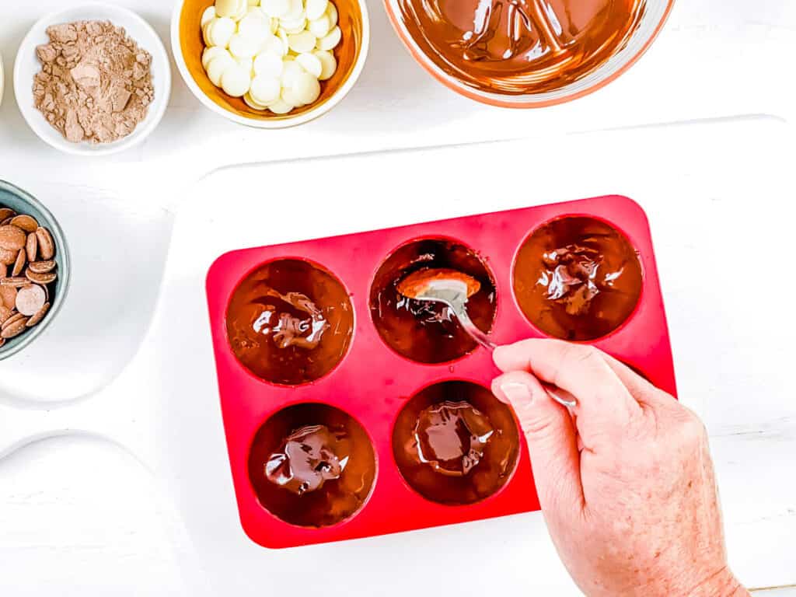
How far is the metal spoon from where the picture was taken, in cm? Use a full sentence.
Judging by eye, the metal spoon is 65.9 centimetres from the camera.

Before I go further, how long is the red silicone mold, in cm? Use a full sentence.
Taking its longest dimension, the red silicone mold measures about 24.5 centimetres.

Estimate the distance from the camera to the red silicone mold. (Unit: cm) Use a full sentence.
The camera's distance to the red silicone mold comes out to 66.4 centimetres.

